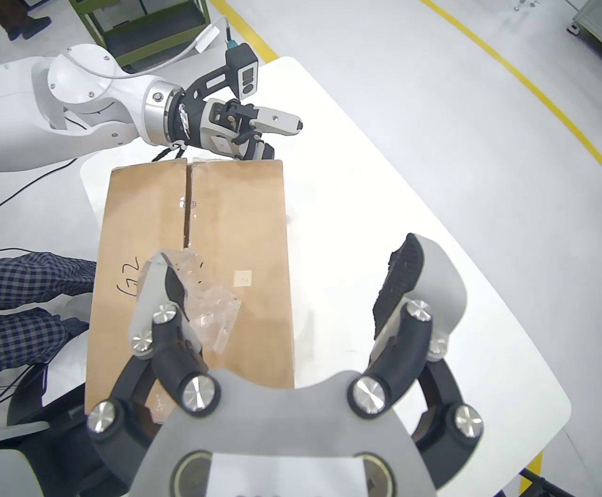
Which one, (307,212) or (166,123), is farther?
(307,212)

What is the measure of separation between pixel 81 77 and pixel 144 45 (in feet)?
5.116

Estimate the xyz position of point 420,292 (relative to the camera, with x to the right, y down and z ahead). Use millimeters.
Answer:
(44, 18, 75)

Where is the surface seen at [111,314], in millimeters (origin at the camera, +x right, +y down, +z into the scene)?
(-203, 83, 245)

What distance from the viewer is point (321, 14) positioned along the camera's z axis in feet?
5.213

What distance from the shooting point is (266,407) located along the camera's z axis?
0.054 metres

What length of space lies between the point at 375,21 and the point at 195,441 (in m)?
2.392

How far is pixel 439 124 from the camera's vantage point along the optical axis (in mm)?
1314

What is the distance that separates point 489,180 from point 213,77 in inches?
60.92

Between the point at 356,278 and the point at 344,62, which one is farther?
the point at 344,62

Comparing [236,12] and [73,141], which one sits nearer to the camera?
[73,141]

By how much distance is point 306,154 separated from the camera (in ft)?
1.580

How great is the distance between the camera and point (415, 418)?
0.354m

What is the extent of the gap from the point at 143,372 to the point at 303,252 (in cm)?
35.8

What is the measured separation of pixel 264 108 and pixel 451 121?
5.290ft

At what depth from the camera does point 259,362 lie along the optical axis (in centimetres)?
22.9

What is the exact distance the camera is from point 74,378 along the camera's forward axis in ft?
1.877

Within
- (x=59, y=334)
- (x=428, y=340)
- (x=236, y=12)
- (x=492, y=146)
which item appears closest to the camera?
(x=428, y=340)

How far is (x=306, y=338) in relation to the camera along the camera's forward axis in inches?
15.22

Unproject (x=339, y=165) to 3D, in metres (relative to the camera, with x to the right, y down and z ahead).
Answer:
(0.101, -0.160, 0.474)

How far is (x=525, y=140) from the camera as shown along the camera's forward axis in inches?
50.45

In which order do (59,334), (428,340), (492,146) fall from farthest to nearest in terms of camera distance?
(492,146) > (59,334) > (428,340)

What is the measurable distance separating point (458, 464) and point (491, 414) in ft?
1.596
